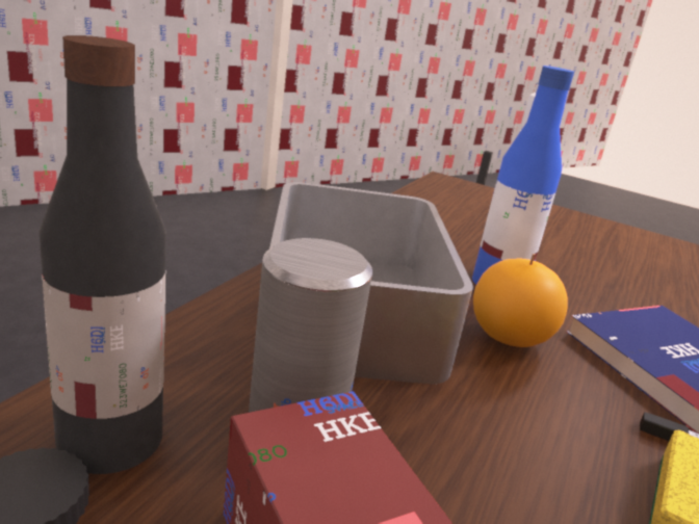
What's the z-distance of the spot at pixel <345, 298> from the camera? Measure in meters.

0.338

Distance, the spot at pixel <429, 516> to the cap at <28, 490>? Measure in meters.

0.205

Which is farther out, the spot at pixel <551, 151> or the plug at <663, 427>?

spot at pixel <551, 151>

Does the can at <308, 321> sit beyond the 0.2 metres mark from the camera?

yep

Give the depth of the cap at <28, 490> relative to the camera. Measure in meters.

0.310

